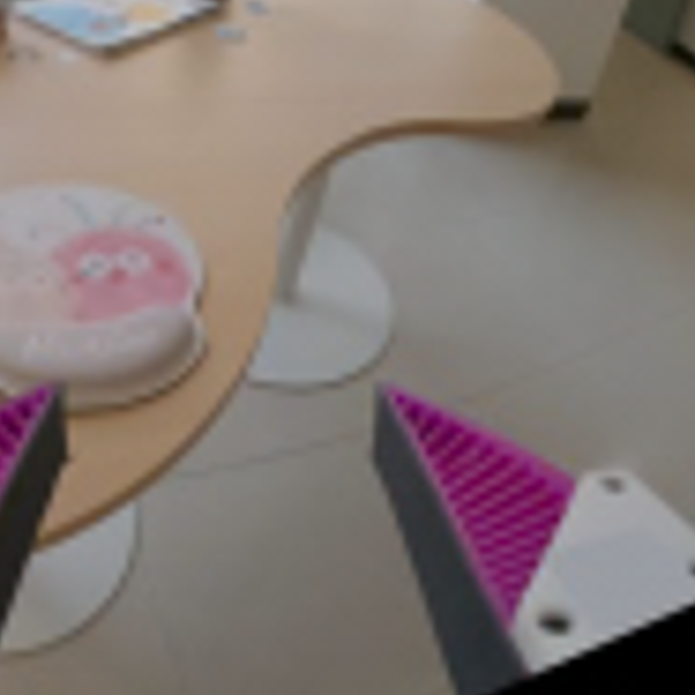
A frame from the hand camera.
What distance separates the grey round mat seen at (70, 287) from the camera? approx. 48.5 cm
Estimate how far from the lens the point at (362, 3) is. approx. 112.1 cm
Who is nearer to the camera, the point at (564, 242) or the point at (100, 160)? the point at (100, 160)
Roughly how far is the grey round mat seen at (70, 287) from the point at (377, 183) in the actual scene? approx. 170.2 cm
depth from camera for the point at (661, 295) approx. 209.4 cm
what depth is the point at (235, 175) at approx. 64.8 cm
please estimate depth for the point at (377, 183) approx. 208.5 cm
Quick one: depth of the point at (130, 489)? approx. 40.9 cm
